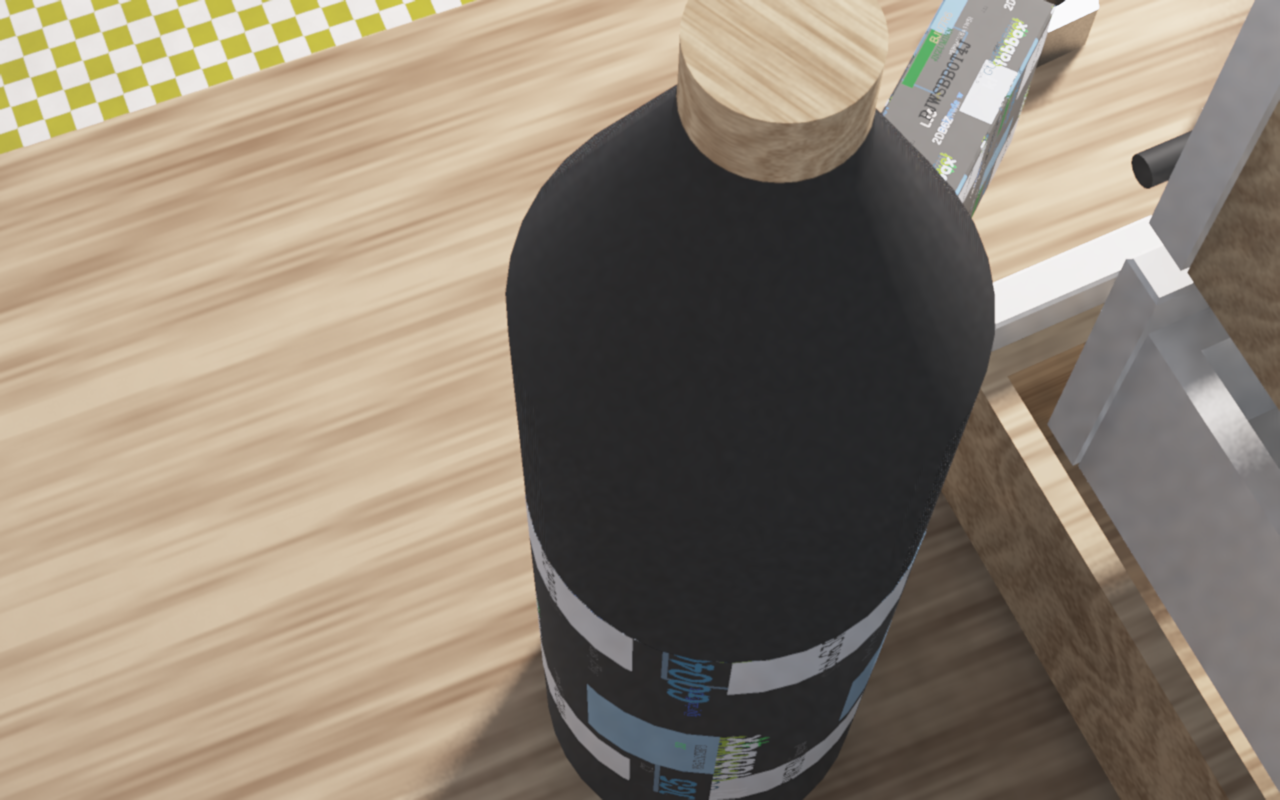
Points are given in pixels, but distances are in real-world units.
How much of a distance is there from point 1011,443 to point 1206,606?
8.5 centimetres

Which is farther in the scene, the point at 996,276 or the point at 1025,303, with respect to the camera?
the point at 996,276

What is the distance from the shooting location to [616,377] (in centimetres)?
32.9

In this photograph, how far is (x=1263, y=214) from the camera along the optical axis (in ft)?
1.159

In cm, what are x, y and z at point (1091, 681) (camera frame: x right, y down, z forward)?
(12.0, 7.5, 52.7)

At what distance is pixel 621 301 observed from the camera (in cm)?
32.3

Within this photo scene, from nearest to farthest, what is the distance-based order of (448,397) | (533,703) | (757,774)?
1. (757,774)
2. (533,703)
3. (448,397)

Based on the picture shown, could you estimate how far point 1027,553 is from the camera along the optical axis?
534mm

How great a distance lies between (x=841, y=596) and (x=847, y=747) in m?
0.184

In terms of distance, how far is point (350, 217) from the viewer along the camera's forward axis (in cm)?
63.0

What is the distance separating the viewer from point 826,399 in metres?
0.323

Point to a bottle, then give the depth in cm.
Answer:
[737, 403], 32.2 cm

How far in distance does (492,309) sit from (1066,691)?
0.208 m

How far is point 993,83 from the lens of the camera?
0.566 meters

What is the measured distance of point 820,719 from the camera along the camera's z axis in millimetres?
472

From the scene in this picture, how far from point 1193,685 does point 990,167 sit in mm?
193

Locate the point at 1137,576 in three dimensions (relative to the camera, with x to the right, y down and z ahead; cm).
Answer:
(14.2, 5.0, 56.6)

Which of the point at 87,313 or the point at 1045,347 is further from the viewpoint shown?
the point at 87,313
